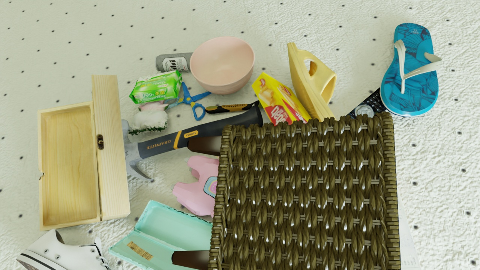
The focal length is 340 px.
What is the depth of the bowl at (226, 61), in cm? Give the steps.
Edge pixels: (190, 65), (254, 65)
Actual size across the line of sight ~ 14.9 cm
Apparent size = 254 - 190 = 64 px
Depth = focal length * actual size / apparent size = 340 * 14.9 / 64 = 79.2 cm
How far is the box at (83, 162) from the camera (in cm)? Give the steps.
Edge pixels: (93, 75), (107, 220)
Actual size across the line of sight ~ 28.0 cm
Apparent size = sqrt((107 - 93)**2 + (220 - 75)**2) = 146 px
Depth = focal length * actual size / apparent size = 340 * 28.0 / 146 = 65.2 cm
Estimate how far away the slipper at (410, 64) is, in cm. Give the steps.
Edge pixels: (424, 27), (401, 116)
Actual size across the line of sight ~ 19.8 cm
Apparent size = sqrt((424 - 401)**2 + (116 - 27)**2) = 92 px
Depth = focal length * actual size / apparent size = 340 * 19.8 / 92 = 73.2 cm
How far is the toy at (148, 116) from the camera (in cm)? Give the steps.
Edge pixels: (133, 118), (168, 118)
Actual size across the line of sight ~ 7.9 cm
Apparent size = 168 - 133 = 35 px
Depth = focal length * actual size / apparent size = 340 * 7.9 / 35 = 76.7 cm
